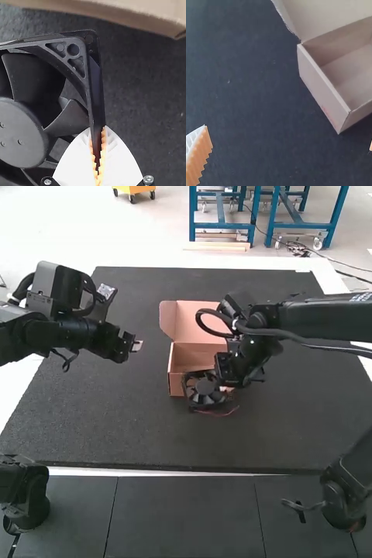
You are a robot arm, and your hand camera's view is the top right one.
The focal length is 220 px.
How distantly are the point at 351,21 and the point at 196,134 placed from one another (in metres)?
0.301

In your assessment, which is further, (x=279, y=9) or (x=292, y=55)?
(x=292, y=55)

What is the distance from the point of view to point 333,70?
38.2 cm

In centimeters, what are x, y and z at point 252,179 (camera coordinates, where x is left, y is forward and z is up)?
(4.3, 30.8, -13.5)

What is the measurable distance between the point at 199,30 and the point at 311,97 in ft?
1.079

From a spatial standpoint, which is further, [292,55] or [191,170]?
[292,55]

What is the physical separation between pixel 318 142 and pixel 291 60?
0.540 ft

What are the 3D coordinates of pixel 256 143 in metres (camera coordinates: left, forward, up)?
(0.037, 0.336, -0.080)

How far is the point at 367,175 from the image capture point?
28.9cm

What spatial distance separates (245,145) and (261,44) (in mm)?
210

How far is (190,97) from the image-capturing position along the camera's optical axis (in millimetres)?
390

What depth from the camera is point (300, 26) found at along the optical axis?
0.999ft

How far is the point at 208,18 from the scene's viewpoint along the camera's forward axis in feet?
1.642

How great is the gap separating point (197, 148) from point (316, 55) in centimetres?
28.3

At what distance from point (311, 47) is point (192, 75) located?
0.827ft

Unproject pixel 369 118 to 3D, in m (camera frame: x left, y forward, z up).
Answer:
(-0.152, 0.333, -0.043)

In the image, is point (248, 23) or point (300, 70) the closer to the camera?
point (300, 70)

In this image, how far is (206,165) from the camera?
1.064 ft

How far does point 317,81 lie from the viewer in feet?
1.002

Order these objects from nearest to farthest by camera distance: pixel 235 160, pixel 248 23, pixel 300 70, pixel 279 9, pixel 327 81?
1. pixel 279 9
2. pixel 327 81
3. pixel 235 160
4. pixel 300 70
5. pixel 248 23

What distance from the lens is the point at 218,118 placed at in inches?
14.31

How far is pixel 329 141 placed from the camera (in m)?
0.324

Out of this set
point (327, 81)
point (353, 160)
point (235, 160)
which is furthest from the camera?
point (235, 160)
